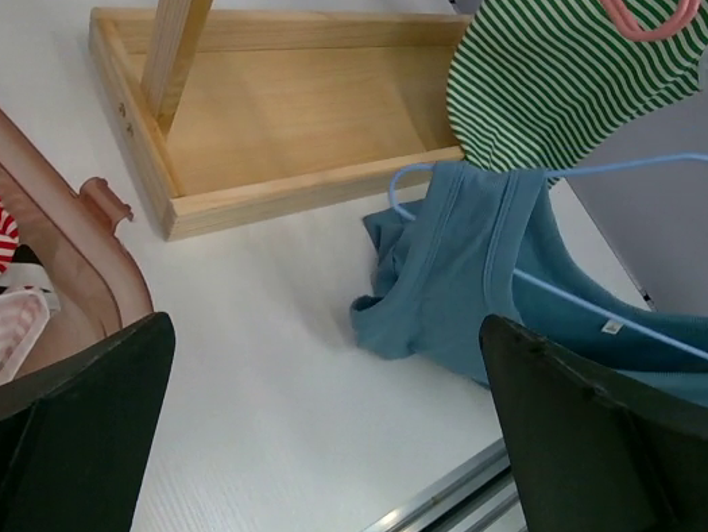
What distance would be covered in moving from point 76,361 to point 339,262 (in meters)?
0.451

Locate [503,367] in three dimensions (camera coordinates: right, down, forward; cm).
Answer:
(3.9, 2.6, 13.7)

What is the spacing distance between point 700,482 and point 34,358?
0.402 metres

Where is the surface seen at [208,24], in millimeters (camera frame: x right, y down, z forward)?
(-160, -264, 566)

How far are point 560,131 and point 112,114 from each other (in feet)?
1.697

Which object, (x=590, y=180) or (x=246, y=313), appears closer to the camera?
(x=246, y=313)

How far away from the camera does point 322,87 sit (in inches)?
25.90

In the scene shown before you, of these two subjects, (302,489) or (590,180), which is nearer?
(302,489)

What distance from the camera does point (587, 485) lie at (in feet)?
0.305

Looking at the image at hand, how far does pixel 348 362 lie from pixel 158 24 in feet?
1.096

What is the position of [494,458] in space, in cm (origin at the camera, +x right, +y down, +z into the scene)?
(14.1, 19.4, 53.4)

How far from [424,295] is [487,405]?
0.202 meters

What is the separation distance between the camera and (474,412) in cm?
54.7

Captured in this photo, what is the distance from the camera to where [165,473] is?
39.2cm

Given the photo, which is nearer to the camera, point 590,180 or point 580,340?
point 580,340

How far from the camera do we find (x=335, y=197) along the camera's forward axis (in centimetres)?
57.1

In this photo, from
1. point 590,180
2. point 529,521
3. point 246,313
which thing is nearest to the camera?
point 529,521

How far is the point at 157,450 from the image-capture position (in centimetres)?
39.7

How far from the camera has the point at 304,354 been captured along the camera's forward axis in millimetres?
489

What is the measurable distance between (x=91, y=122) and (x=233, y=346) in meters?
0.259

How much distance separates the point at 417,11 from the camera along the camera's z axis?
2.792 feet

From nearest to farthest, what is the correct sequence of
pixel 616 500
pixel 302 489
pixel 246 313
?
pixel 616 500 → pixel 302 489 → pixel 246 313

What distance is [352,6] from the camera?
775 millimetres
